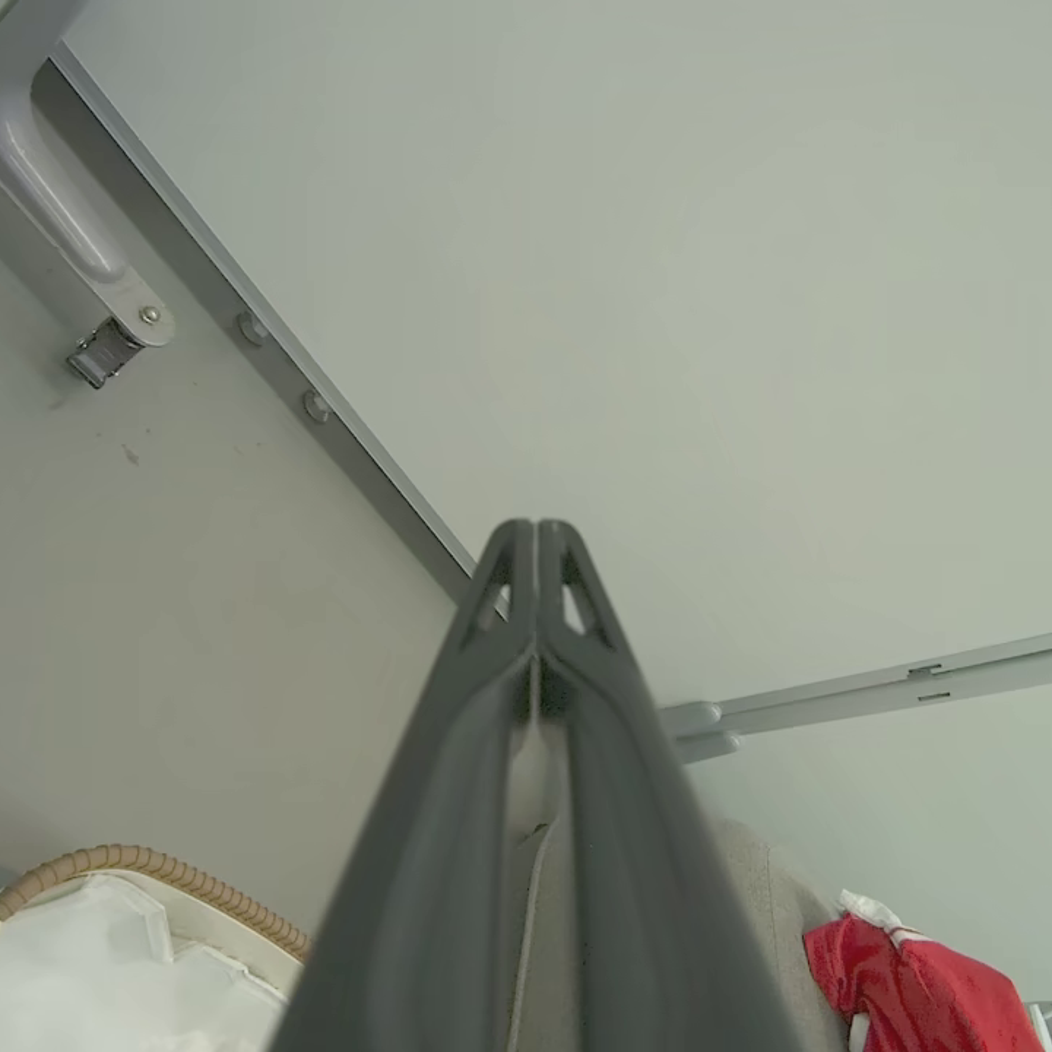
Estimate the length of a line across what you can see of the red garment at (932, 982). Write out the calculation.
Actual size ≈ 13.7 cm
Edges: (817, 982), (1010, 982)
Size in pixels = 1010 - 817 = 193 px
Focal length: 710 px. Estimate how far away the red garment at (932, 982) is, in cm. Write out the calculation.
Depth = focal length * actual size / size in pixels = 710 * 13.7 / 193 = 50.4 cm
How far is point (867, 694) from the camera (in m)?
0.856
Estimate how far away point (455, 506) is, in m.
0.770
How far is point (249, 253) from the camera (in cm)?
62.3
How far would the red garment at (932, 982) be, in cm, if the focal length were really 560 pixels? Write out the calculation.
Depth = focal length * actual size / size in pixels = 560 * 13.7 / 193 = 39.8 cm
